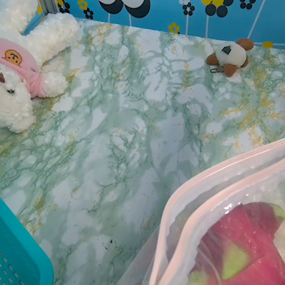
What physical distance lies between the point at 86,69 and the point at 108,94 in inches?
3.98

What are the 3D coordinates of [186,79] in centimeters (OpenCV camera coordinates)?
(10.0, -13.2, 61.8)

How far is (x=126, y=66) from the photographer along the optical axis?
65.3cm

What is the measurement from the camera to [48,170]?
48.3 cm

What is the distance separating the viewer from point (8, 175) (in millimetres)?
480

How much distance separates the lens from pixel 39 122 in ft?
1.820

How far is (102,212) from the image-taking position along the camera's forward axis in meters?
0.429

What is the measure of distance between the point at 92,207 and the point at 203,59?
42.8 centimetres

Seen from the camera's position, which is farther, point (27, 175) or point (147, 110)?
point (147, 110)

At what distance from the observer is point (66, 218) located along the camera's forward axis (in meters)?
0.425

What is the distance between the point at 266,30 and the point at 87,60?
464 millimetres

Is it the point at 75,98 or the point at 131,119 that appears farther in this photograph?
the point at 75,98

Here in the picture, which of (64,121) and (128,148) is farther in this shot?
(64,121)

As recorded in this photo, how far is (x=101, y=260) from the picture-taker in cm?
38.3

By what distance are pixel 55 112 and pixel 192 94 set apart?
0.293 meters

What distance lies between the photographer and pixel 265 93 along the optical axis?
58.0 centimetres

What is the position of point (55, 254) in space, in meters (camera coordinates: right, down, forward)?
(-0.130, 0.157, 0.390)

